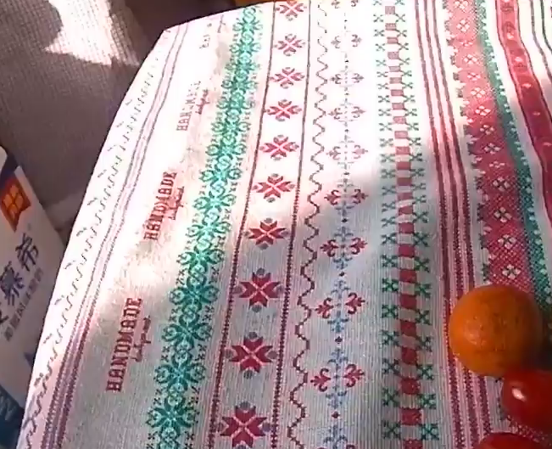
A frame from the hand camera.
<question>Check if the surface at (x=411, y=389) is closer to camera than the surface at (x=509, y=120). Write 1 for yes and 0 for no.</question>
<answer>1</answer>
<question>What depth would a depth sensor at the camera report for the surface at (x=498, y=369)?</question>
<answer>19.3 centimeters.</answer>
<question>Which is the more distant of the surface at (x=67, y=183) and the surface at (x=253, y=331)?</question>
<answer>The surface at (x=67, y=183).</answer>
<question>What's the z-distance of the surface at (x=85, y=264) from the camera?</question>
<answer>26.7 centimeters.</answer>
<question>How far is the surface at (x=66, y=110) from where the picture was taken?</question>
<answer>52.4 centimeters.</answer>
